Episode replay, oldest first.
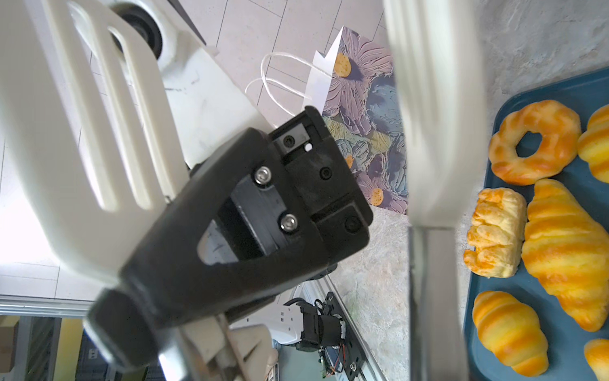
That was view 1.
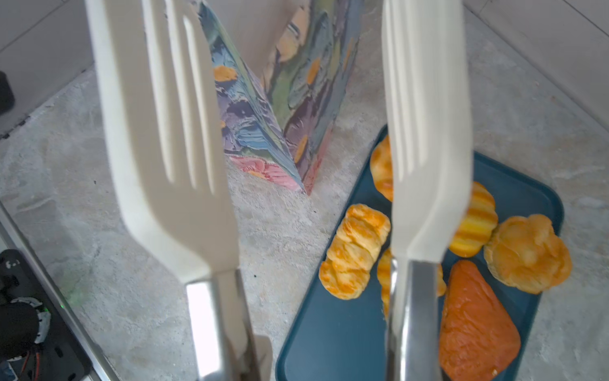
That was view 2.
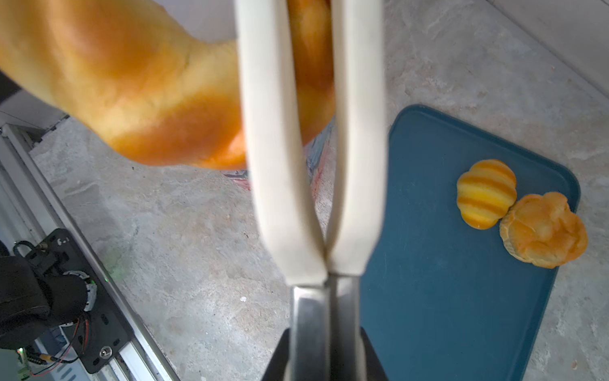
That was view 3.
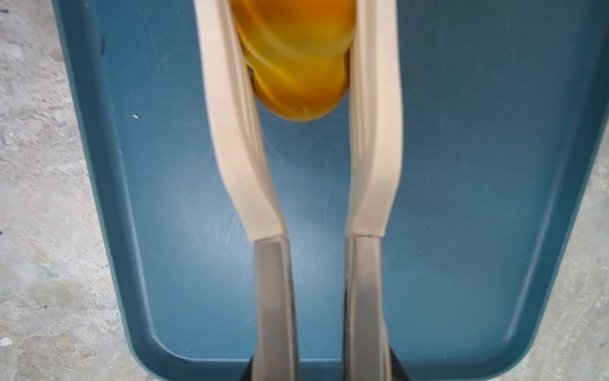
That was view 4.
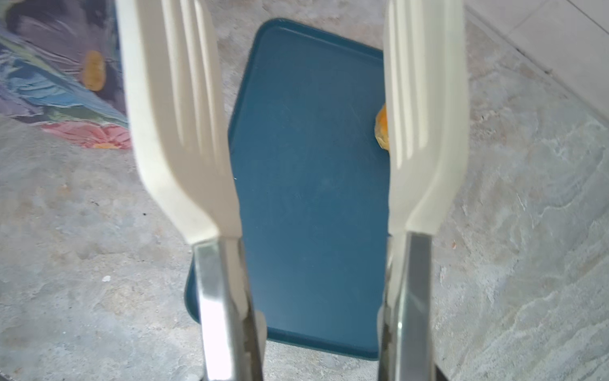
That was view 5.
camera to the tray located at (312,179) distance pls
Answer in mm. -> The depth is 354 mm.
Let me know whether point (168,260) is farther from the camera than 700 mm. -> no
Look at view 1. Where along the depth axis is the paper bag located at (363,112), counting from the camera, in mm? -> Its depth is about 379 mm.
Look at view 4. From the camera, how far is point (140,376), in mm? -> Approximately 206 mm.
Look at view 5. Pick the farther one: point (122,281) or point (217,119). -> Looks like point (122,281).
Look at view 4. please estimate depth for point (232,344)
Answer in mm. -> Roughly 191 mm from the viewpoint.
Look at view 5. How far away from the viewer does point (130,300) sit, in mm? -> Roughly 331 mm.
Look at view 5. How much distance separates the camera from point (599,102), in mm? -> Point (599,102) sits about 426 mm away.
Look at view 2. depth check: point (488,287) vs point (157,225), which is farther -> Point (488,287) sits farther back.
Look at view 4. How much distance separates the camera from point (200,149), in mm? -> Point (200,149) sits about 151 mm away.
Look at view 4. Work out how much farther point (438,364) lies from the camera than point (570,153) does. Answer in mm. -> By about 47 mm.
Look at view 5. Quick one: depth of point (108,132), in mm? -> 320 mm or so.
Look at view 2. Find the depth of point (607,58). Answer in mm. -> 347 mm.
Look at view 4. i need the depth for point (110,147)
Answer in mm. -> Roughly 151 mm.
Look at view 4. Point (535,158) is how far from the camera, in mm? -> About 151 mm.
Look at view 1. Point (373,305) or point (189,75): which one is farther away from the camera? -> Point (373,305).
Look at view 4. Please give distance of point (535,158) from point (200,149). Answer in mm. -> Somewhere around 190 mm.
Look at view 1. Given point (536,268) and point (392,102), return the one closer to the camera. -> It's point (536,268).
